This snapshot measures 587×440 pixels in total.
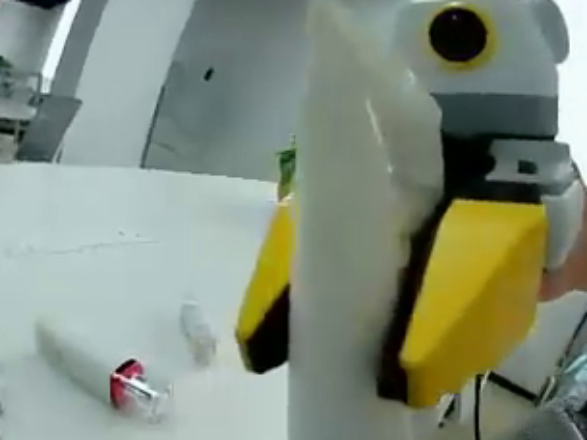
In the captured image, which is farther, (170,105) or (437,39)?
(170,105)

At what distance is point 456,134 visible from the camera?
5.97 inches

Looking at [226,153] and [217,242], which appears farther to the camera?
[226,153]

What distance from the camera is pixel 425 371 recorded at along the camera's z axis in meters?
0.055

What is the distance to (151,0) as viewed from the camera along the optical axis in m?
2.633

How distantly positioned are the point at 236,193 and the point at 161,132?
2.812 meters

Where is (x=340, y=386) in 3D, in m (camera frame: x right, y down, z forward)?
(0.008, 0.029, 0.065)

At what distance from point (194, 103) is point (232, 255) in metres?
3.208

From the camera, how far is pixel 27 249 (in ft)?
1.811

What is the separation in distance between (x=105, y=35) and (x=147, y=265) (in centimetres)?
258.7

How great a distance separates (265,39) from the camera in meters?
3.311

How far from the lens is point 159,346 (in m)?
0.441

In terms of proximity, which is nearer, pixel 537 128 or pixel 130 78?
pixel 537 128

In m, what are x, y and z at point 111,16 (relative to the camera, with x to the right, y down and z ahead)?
(-1.349, -1.484, 2.454)

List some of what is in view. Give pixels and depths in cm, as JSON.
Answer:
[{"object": "white tube", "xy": [354, 398], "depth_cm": 6.5}]

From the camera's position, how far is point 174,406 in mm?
351

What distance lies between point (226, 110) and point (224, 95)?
0.159m

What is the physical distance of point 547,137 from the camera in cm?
13.7
